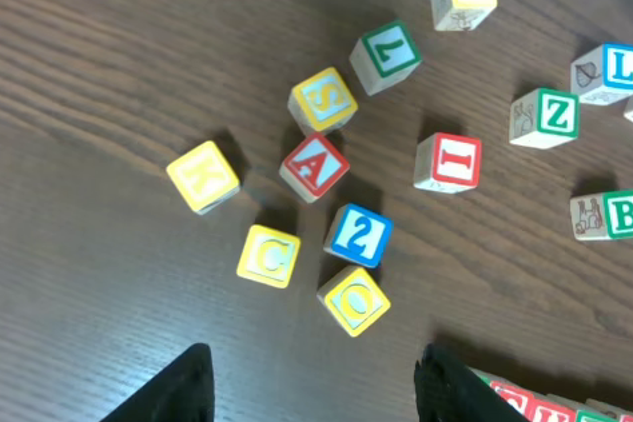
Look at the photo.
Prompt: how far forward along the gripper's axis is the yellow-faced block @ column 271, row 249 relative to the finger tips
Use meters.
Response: 0.141

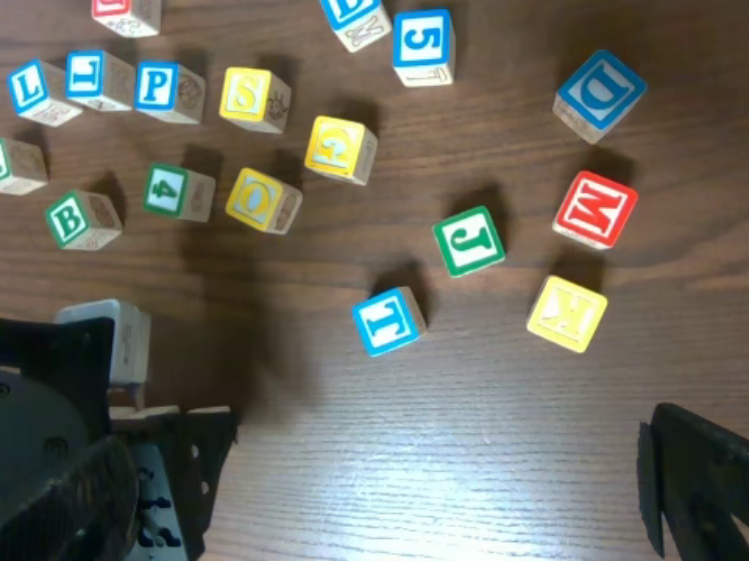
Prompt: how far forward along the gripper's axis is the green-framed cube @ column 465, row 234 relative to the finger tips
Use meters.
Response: 0.178

